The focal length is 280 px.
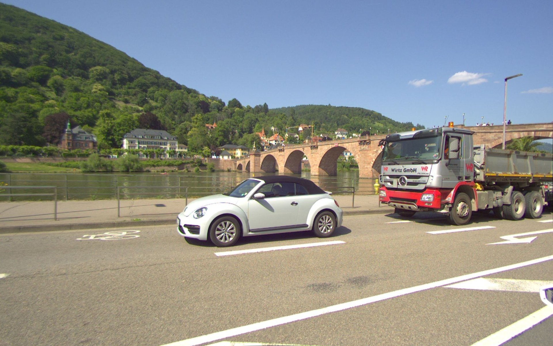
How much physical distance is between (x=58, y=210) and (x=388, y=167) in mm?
11189

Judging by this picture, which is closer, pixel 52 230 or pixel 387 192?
pixel 52 230

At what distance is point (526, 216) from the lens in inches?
432

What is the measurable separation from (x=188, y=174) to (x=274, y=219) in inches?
336

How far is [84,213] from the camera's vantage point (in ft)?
28.6

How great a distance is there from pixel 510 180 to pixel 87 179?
57.3 feet

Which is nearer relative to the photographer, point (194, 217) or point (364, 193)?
point (194, 217)

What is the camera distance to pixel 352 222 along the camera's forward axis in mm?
8982

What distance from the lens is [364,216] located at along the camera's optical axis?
10.3 meters

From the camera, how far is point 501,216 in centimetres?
1083

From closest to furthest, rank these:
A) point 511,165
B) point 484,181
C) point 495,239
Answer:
point 495,239 < point 511,165 < point 484,181

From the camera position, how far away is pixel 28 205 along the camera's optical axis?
9.97 meters

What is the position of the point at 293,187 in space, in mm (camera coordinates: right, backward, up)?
(444, -8253, -352)

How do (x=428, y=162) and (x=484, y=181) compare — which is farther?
(x=484, y=181)

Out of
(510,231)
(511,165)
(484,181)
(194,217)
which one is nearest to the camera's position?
(194,217)

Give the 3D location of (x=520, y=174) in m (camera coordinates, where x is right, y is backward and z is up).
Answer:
(9.26, -10.87, 0.03)

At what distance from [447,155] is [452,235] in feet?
8.69

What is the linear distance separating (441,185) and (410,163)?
1184mm

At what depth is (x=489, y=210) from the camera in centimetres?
1314

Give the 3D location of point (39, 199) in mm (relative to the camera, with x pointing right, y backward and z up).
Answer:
(-9496, -11277, -938)

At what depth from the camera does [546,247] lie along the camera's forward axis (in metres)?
6.16

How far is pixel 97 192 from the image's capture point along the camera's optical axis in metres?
12.2

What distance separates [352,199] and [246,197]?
9754 millimetres
